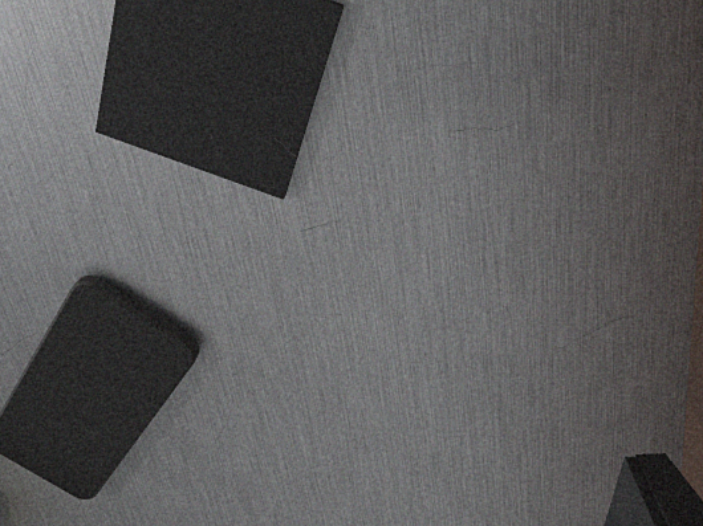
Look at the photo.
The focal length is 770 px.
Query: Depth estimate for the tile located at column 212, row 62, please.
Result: Approx. 12.4 inches.
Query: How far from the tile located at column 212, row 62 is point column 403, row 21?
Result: Approx. 3.2 inches.
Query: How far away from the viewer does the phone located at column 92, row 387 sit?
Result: Approx. 16.2 inches.
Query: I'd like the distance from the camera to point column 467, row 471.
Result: Approx. 16.2 inches.
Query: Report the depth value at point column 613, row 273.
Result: Approx. 13.4 inches.
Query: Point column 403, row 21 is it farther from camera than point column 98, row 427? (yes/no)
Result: No.
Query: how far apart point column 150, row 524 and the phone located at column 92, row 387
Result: Approx. 4.4 inches.
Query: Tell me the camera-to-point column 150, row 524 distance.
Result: Approx. 18.6 inches.
